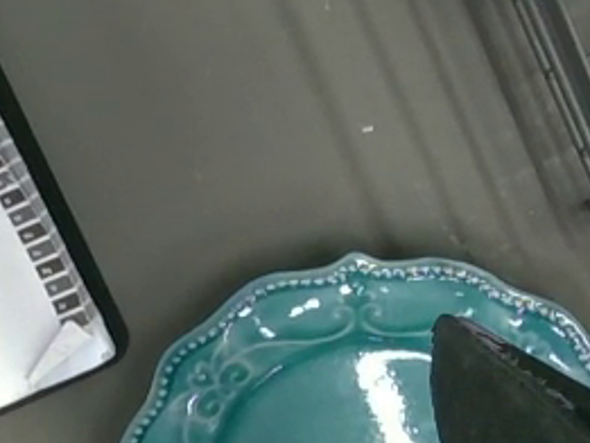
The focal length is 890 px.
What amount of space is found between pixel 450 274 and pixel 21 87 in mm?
180

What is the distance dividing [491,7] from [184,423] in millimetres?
197

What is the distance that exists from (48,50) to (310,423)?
0.18m

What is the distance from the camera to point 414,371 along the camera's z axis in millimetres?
351

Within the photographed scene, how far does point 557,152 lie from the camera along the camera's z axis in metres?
0.35

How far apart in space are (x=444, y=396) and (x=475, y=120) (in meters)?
0.22

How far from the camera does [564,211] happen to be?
35.6 centimetres

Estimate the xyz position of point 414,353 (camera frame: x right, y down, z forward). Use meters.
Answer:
(0.045, 0.051, 0.350)

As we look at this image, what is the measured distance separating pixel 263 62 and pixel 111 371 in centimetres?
13.8

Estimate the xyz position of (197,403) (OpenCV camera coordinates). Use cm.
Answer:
(-3.8, 7.0, 33.7)

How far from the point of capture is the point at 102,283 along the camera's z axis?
35.0 cm

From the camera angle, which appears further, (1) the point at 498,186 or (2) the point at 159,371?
(1) the point at 498,186

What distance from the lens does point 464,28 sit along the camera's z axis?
348 mm

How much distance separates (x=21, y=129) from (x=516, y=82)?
0.19 m

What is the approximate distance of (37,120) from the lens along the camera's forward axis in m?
0.34

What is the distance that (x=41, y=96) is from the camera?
34.2 cm

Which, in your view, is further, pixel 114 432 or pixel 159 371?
pixel 114 432

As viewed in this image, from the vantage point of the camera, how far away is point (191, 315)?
354 mm

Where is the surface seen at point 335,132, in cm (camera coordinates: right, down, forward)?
(1.5, -3.5, 34.9)

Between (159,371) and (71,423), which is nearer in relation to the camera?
(159,371)

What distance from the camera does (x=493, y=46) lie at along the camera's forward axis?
349 millimetres
